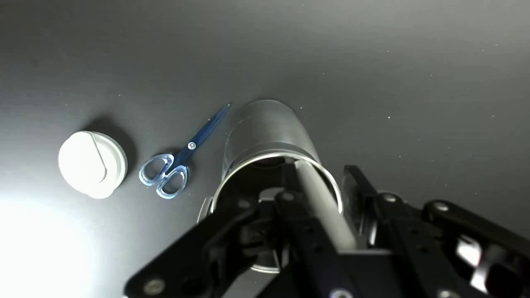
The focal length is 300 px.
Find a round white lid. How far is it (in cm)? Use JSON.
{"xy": [92, 164], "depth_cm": 40.5}
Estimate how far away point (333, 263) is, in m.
0.080
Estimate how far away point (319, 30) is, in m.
0.382
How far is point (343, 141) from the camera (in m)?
0.423
